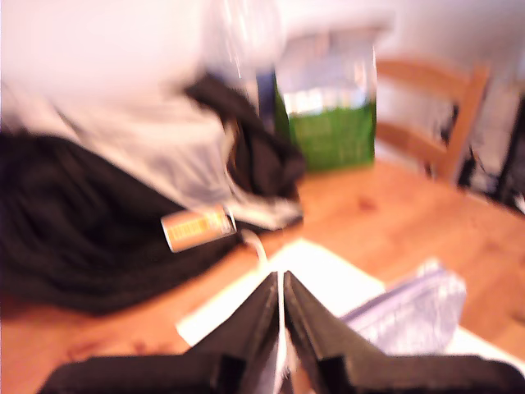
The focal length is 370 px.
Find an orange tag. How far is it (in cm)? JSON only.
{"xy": [189, 229], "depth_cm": 53.3}
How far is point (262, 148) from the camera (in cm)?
60.1
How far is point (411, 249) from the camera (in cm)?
50.6
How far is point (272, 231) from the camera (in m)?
0.546
